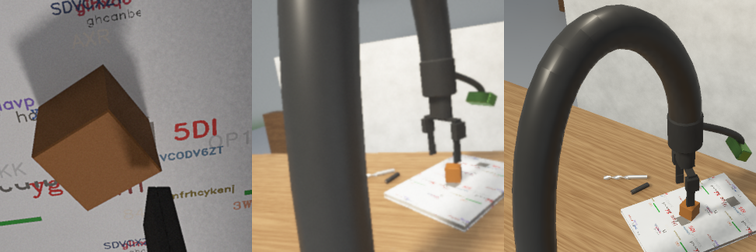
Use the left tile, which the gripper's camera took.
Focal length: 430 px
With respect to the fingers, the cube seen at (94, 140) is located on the right.
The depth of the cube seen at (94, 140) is 0.13 metres.
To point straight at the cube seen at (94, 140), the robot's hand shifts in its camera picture up.
